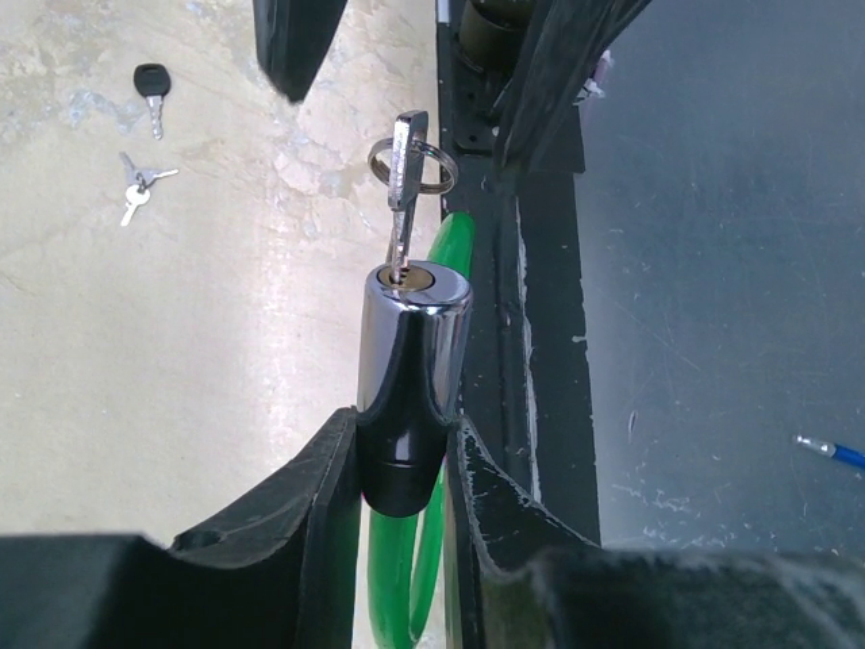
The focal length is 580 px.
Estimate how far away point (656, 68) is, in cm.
53.6
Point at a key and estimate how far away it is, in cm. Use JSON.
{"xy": [150, 75], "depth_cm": 45.9}
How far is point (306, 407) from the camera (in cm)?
41.9
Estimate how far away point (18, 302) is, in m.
0.405
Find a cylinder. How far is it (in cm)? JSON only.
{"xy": [416, 311], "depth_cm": 10.7}
